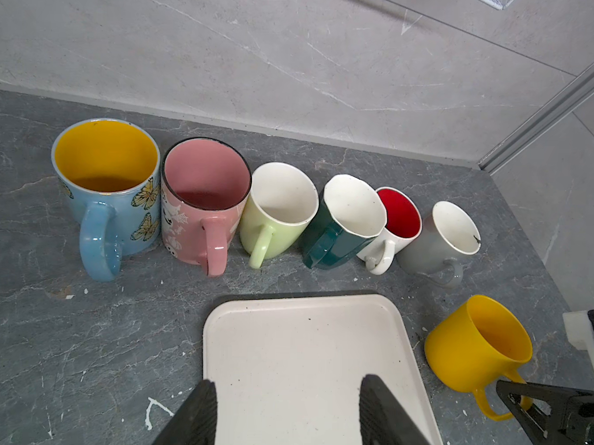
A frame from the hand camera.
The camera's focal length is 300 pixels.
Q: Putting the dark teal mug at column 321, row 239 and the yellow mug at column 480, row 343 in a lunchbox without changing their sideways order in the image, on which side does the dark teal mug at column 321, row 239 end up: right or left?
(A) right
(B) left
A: (B)
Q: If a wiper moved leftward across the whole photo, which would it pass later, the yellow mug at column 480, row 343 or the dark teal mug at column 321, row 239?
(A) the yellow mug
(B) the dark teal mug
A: (B)
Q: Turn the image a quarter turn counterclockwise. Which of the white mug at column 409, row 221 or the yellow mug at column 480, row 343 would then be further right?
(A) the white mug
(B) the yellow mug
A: (B)
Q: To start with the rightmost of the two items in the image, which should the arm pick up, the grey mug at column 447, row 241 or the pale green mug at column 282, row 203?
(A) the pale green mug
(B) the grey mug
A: (B)
